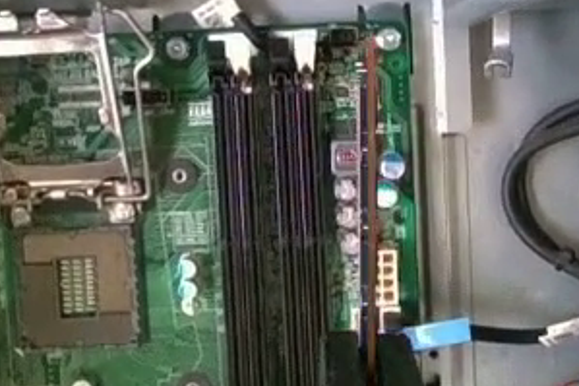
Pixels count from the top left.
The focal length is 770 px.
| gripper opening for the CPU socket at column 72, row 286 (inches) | 1.5 |
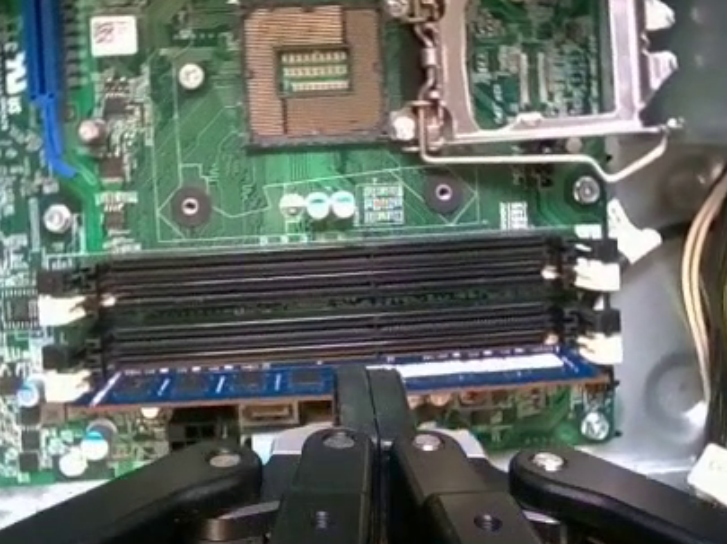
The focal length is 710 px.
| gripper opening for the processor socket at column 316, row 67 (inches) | 1.6 |
